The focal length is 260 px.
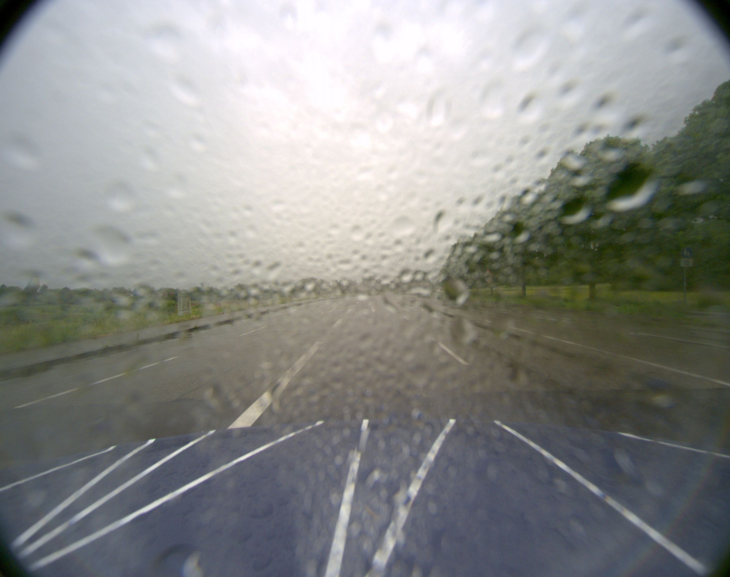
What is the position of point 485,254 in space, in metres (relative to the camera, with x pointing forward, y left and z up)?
(30.14, -13.94, 4.27)

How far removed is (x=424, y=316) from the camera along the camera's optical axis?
48.4ft

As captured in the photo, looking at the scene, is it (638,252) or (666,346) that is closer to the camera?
(666,346)

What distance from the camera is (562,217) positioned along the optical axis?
18.0 meters

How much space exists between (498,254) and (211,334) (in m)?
28.9

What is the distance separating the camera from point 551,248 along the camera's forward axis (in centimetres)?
2199

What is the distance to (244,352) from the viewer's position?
750cm

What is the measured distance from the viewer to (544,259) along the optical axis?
27268 millimetres

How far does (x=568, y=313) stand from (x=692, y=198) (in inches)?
270

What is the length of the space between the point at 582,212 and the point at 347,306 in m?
19.3

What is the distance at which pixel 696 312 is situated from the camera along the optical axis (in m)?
12.8

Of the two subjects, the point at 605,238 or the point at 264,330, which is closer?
the point at 264,330

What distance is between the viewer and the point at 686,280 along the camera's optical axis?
127ft

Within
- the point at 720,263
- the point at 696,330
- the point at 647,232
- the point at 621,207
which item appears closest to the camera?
the point at 696,330

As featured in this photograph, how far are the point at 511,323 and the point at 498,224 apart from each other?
70.3 feet

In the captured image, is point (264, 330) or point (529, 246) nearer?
point (264, 330)

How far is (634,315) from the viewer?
455 inches

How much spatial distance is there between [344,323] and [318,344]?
489cm

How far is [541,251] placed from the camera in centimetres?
2793

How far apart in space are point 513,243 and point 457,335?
22.4m

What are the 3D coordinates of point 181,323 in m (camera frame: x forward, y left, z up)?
(13.87, 9.99, -1.71)

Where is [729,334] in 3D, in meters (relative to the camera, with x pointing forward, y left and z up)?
(8.39, -11.87, -1.40)

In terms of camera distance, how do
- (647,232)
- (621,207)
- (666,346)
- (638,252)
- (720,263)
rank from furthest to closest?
(720,263), (638,252), (647,232), (621,207), (666,346)
